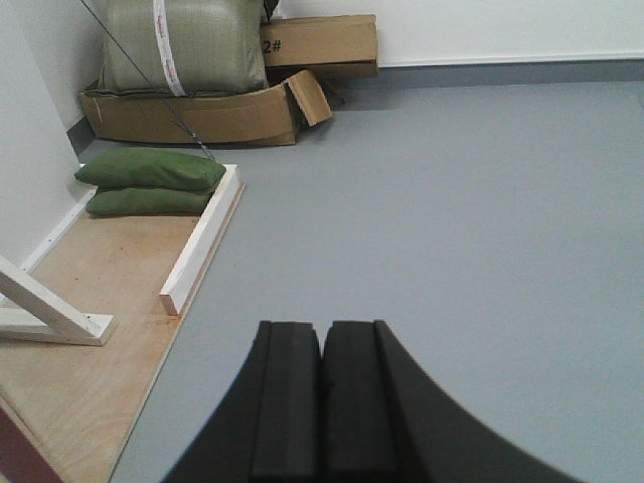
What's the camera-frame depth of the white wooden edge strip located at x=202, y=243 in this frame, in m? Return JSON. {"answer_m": 1.515}
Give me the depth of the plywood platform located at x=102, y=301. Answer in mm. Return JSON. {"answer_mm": 1427}
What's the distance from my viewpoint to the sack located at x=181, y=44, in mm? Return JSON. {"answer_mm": 1877}
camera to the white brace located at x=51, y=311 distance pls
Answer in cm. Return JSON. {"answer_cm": 123.6}
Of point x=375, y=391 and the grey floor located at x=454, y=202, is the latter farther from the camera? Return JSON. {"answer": true}
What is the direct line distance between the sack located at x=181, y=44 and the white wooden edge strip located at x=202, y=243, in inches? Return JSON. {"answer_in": 32.6}
